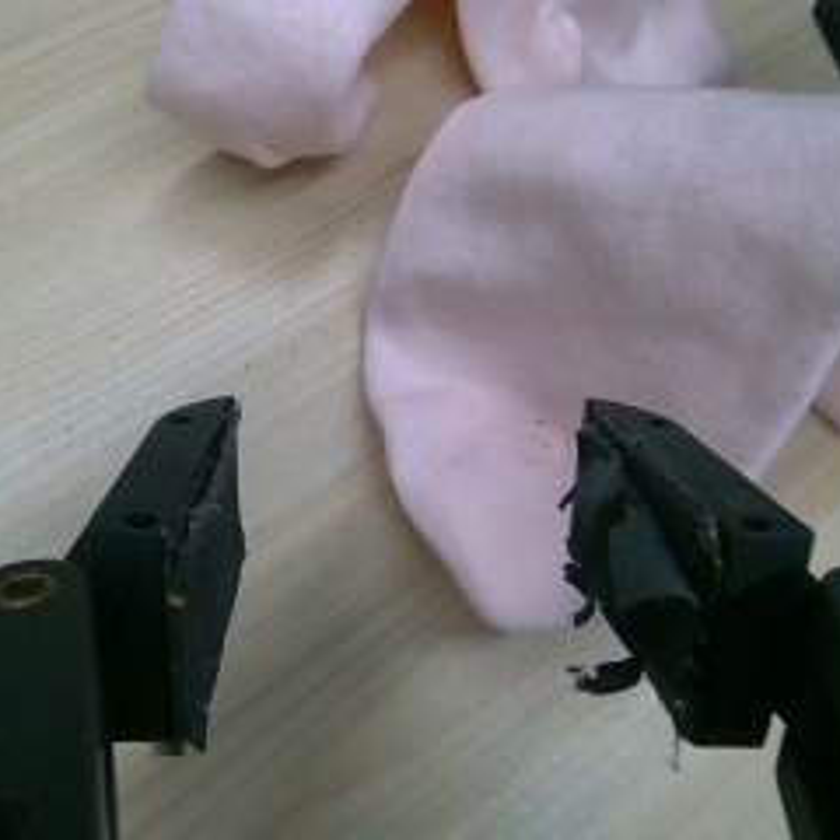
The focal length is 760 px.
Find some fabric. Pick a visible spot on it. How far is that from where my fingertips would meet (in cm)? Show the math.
Where the fingertips would meet: pixel (408, 470), depth ≈ 11.4 cm
Fabric: pixel (680, 264), depth ≈ 12.9 cm
Forward = object depth − fingertip depth = 12.9 − 11.4 = 1.5 cm
Right of the fingertips ≈ 4.8 cm
Down from the fingertips ≈ -3.4 cm
Straight-line distance = √(forward² + right² + down²) = √(1.5² + 4.8² + (-3.4)²) = 6.1 cm
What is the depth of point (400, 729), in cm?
12.4
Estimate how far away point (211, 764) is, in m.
0.119
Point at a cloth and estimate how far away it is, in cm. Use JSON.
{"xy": [257, 75], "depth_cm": 13.4}
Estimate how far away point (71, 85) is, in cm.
16.6
